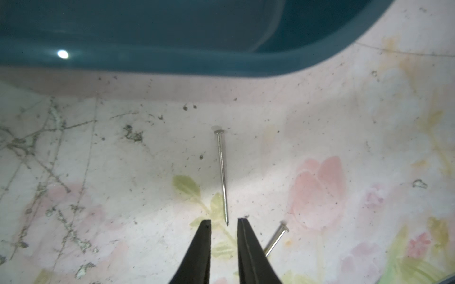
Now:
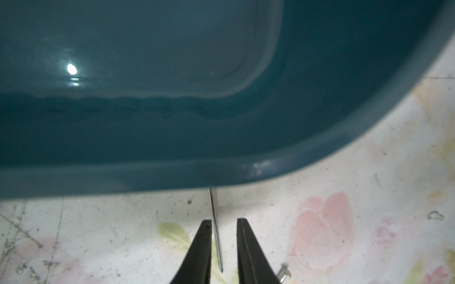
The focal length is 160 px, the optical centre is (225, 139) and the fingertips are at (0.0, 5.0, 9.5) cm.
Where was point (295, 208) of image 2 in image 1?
[294, 169]
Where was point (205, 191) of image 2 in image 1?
[215, 147]
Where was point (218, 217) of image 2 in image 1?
[225, 172]
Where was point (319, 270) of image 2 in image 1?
[314, 229]
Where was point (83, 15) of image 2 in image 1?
out of view
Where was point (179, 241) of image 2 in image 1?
[190, 193]
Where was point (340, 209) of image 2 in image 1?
[334, 172]
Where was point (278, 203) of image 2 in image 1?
[279, 163]
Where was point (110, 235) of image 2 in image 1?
[130, 184]
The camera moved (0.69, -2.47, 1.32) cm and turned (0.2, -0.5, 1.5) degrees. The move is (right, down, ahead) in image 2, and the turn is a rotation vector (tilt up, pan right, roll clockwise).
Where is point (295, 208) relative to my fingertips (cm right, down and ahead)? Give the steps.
In image 1: (294, 169)
Lens distortion: small
With the camera's turn undone = (294, 169) rotated by (-0.2, 0.5, -1.5) degrees = (296, 168)
Disparity in y = 168 - 208 = -40 px
Pixels from centre = 168 - 139 = 29 px
Depth = (focal length * move down - pixels from centre * move ahead) / disparity = (160 * (-2.47) - 29 * 1.32) / (-40) = (-395.2 - 38.28) / (-40) = -433.48 / (-40) = 10.8 cm
Right of the camera ~ 4.8 cm
Down from the camera ~ 4.4 cm
Offset = (right, down, depth) - fingertips = (4.8, 4.4, 10.8) - (0.0, 5.0, 9.5) = (4.8, -0.6, 1.3) cm
Between the fingers? maybe
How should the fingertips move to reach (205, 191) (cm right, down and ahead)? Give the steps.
In image 1: (215, 147)
Lens distortion: small
With the camera's turn undone = (215, 147) rotated by (-0.2, 0.5, -1.5) degrees = (217, 148)
Disparity in y = 148 - 191 = -43 px
Pixels from centre = 148 - 139 = 9 px
Depth = (focal length * move down - pixels from centre * move ahead) / disparity = (160 * (-2.47) - 9 * 1.32) / (-43) = (-395.2 - 11.88) / (-43) = -407.08 / (-43) = 9.5 cm
Right of the camera ~ -1.2 cm
Down from the camera ~ 2.9 cm
Offset = (right, down, depth) - fingertips = (-1.2, 2.9, 9.5) - (0.0, 5.0, 9.5) = (-1.2, -2.1, 0.0) cm
Between the fingers? no
